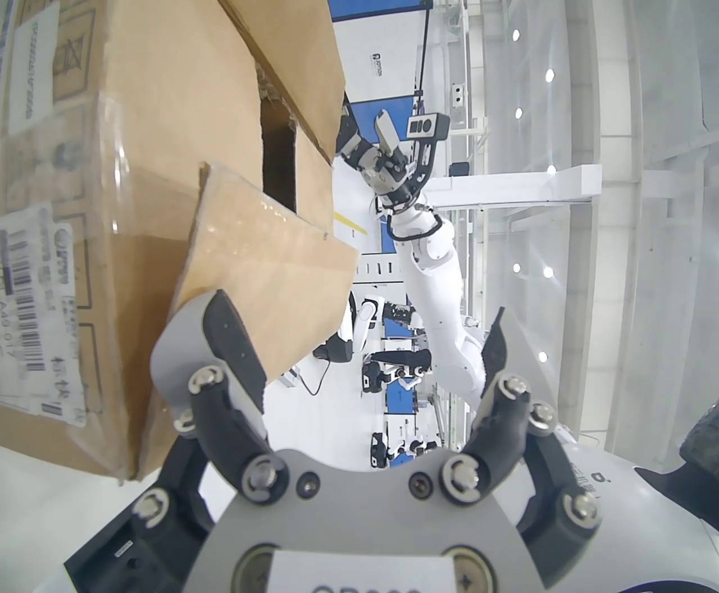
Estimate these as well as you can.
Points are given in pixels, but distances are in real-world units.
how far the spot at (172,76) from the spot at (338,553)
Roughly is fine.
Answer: Around 0.2 metres.
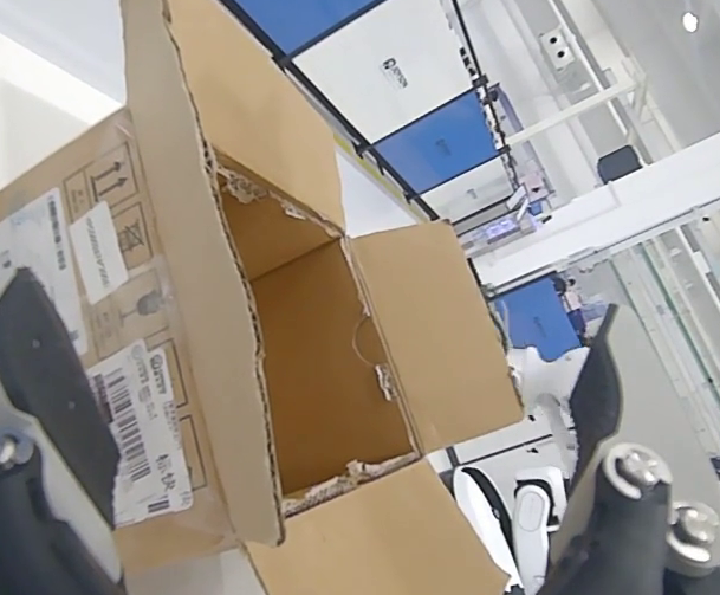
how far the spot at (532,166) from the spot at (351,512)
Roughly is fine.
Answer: Around 6.2 metres.
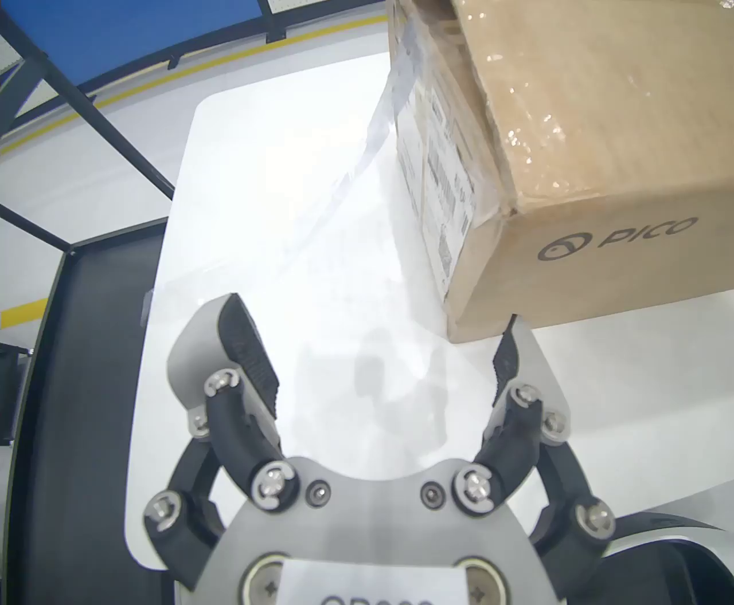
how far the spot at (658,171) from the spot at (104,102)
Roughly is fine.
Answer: Around 2.7 metres.
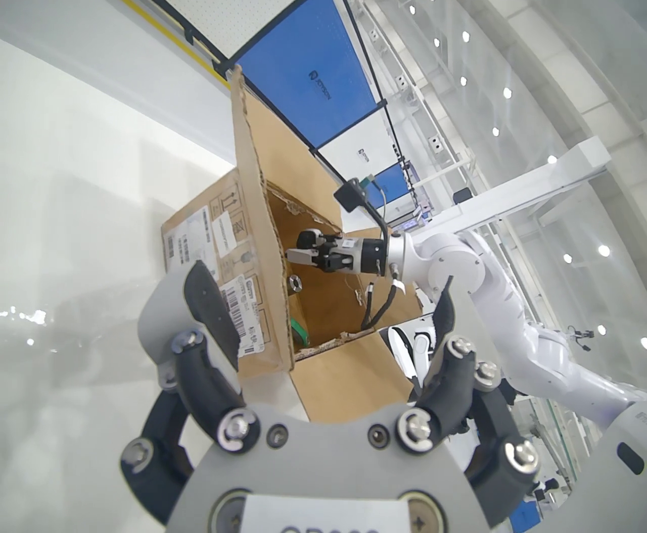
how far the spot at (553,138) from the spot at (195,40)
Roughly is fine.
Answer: Around 5.7 metres.
